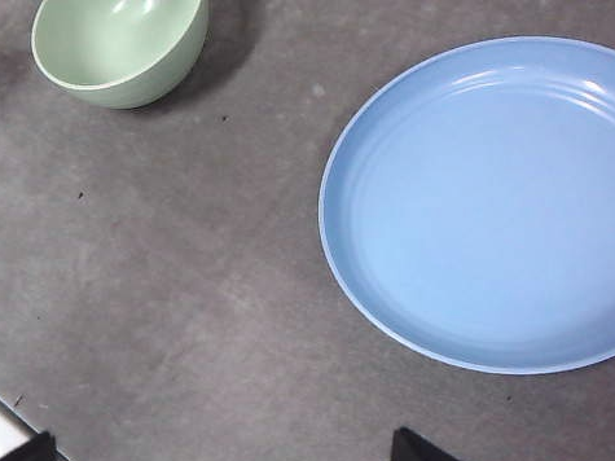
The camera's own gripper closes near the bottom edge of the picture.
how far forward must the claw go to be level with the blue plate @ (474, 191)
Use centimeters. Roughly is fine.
24 cm
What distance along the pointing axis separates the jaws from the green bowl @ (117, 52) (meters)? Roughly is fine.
0.42 m
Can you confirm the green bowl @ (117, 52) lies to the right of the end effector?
No
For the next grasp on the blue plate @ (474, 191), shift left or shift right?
Right
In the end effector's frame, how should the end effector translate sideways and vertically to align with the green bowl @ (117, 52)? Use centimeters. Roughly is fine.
9 cm left, 9 cm up
